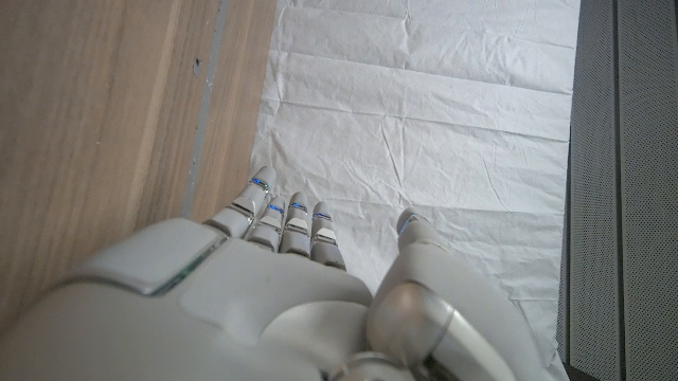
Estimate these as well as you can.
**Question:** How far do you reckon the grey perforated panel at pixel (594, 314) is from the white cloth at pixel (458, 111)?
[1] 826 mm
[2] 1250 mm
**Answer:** [2] 1250 mm

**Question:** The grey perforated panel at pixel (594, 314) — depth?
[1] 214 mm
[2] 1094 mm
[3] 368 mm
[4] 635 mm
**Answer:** [2] 1094 mm

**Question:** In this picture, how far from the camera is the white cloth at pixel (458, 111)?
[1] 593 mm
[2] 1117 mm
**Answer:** [1] 593 mm

